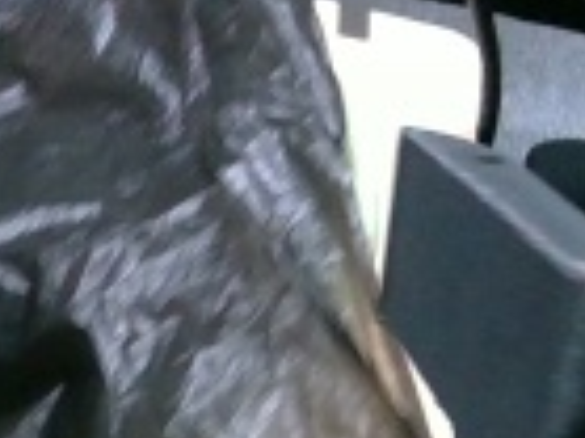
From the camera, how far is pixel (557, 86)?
about 173.8 cm
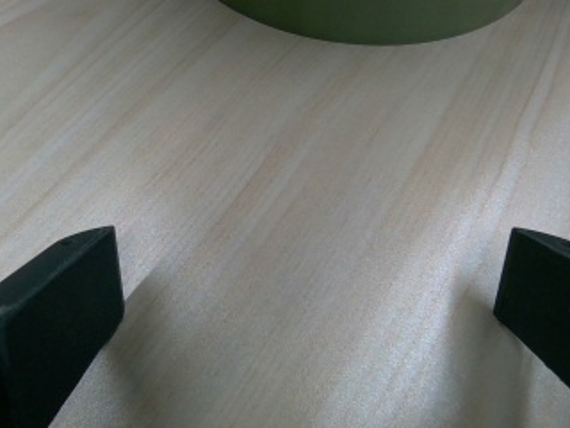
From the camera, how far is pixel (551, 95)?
about 13.2 cm
